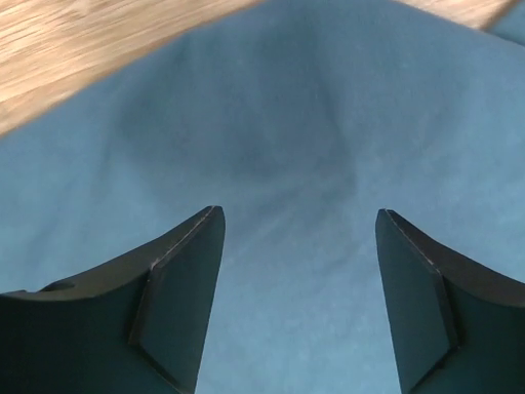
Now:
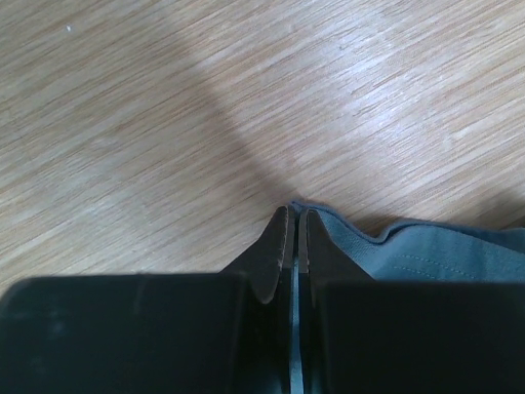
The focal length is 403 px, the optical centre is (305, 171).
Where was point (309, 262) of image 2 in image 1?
on the gripper
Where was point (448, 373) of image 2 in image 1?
on the gripper
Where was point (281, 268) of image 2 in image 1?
on the gripper
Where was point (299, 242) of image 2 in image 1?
on the gripper
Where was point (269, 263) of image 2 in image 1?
on the gripper
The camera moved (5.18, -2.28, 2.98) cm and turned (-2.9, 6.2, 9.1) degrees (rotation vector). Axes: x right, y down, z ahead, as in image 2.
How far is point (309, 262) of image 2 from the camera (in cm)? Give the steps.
In image 1: it moves with the camera, so can't triangulate
Depth by eye ≈ 9.4 cm
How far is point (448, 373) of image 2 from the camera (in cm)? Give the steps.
In image 1: it moves with the camera, so can't triangulate
Depth by eye ≈ 3.0 cm
